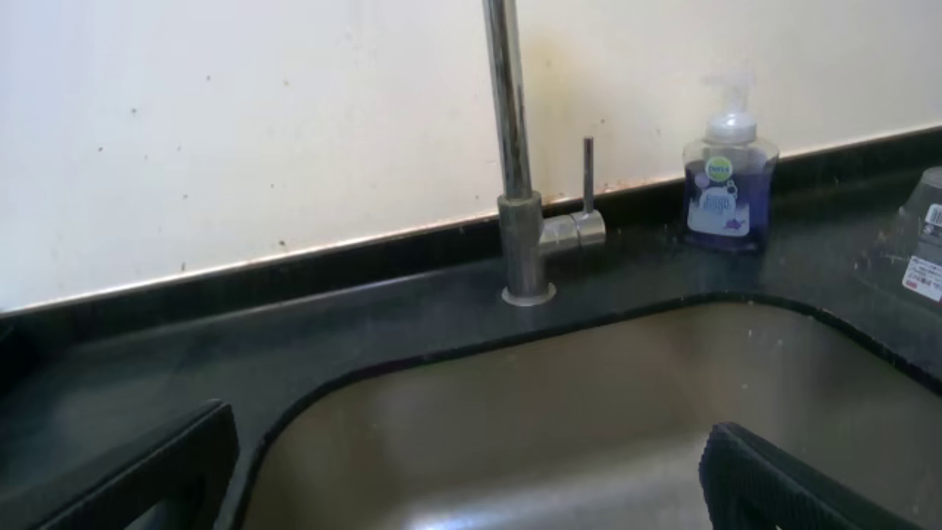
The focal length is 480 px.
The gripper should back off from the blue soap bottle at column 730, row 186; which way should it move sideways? Left
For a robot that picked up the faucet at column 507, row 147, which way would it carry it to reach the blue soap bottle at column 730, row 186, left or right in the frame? Right
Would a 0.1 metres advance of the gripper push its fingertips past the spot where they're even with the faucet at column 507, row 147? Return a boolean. False
